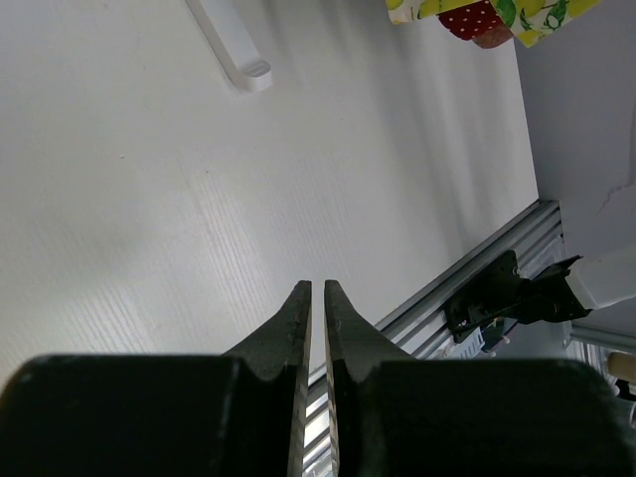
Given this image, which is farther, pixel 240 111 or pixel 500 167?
pixel 500 167

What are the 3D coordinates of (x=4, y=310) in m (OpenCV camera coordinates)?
(-0.207, 0.050, 0.251)

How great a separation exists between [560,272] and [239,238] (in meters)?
0.415

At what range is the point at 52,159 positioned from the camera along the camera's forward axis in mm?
263

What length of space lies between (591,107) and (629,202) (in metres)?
0.185

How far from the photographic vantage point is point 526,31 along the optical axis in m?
0.240

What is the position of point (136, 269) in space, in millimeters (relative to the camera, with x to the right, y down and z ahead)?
(-142, 26, 298)

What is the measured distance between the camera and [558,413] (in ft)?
0.099

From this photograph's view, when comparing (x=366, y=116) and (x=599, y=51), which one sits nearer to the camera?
(x=366, y=116)

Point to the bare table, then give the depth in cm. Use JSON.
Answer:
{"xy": [200, 199], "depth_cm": 32.8}

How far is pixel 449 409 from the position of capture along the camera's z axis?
31 millimetres

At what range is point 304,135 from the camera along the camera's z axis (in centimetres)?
38.9

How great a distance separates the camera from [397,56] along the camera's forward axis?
0.478 metres

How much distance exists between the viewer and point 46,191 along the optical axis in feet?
0.857

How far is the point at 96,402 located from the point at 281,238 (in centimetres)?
35.0

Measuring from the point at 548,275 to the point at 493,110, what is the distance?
281mm

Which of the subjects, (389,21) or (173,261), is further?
(389,21)

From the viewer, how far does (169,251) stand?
0.313m
